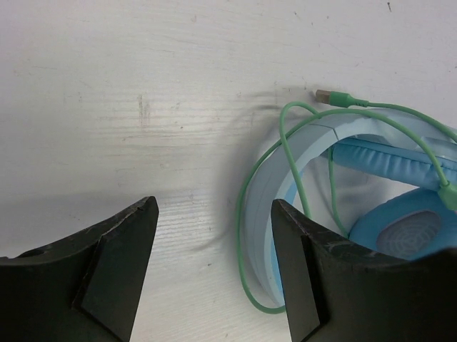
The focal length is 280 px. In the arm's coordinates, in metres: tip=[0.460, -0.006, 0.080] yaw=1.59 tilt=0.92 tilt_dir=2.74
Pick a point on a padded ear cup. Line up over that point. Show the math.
Padded ear cup: pixel (413, 226)
Going straight down, the gripper lands at: (175, 191)
Gap right in the picture ≈ 0.193 m
Gap up in the picture ≈ -0.035 m
Picture right, in the arm's axes = (cos(yaw), sin(yaw)) = (cos(1.59), sin(1.59)) = (-0.019, 1.000)
Picture up, in the arm's axes = (-sin(yaw), cos(yaw)) = (-1.000, -0.019)
Move = gap right · picture right + gap up · picture up = 0.193 · (-0.019, 1.000) + (-0.035) · (-1.000, -0.019) = (0.031, 0.194) m
Goal = tip + move = (0.460, -0.006) + (0.031, 0.194) = (0.491, 0.188) m
Length of the move = √(0.031² + 0.194²) = 0.196 m
Lined up to begin with (within 0.02 m)? 0.196 ≥ 0.02, so no
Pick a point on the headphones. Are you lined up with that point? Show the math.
Headphones: pixel (390, 142)
Going straight down, the gripper lands at: (175, 191)
Gap right in the picture ≈ 0.137 m
Gap up in the picture ≈ 0.036 m
Picture right, in the arm's axes = (cos(yaw), sin(yaw)) = (cos(1.59), sin(1.59)) = (-0.019, 1.000)
Picture up, in the arm's axes = (-sin(yaw), cos(yaw)) = (-1.000, -0.019)
Move = gap right · picture right + gap up · picture up = 0.137 · (-0.019, 1.000) + 0.036 · (-1.000, -0.019) = (-0.039, 0.136) m
Goal = tip + move = (0.460, -0.006) + (-0.039, 0.136) = (0.421, 0.130) m
Length of the move = √((-0.039)² + 0.136²) = 0.141 m
Lined up (within 0.02 m)? 0.141 ≥ 0.02, so no
